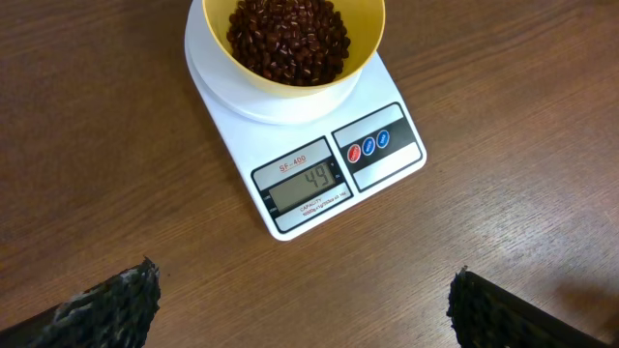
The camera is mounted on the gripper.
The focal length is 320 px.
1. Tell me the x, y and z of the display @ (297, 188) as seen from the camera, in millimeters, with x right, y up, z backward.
(-10, -12, -251)
